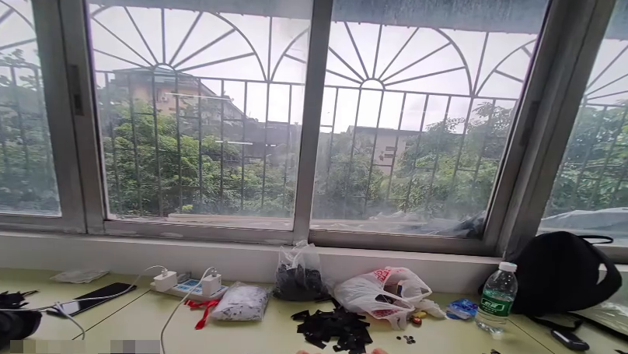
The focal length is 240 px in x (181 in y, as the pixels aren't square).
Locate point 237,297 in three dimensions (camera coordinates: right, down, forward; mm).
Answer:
(-195, 402, 555)

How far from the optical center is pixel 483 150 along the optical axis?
229.8 cm

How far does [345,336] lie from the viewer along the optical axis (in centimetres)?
45.5

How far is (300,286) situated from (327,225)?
1.810 feet

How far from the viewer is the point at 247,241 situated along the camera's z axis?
0.782m

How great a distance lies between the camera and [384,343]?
44.7cm

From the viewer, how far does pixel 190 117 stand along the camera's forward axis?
22.001 feet

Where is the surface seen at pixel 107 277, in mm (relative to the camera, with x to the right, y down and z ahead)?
(-638, 409, 705)

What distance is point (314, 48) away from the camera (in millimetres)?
748

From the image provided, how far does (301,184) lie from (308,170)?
63mm

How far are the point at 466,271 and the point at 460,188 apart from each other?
4.249ft

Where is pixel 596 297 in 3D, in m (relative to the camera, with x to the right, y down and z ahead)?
(0.793, 0.441, 0.583)

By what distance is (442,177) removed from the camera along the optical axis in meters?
2.111

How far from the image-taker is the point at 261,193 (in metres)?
6.754

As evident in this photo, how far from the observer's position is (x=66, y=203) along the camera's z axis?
832 millimetres

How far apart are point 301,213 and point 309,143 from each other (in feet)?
0.941
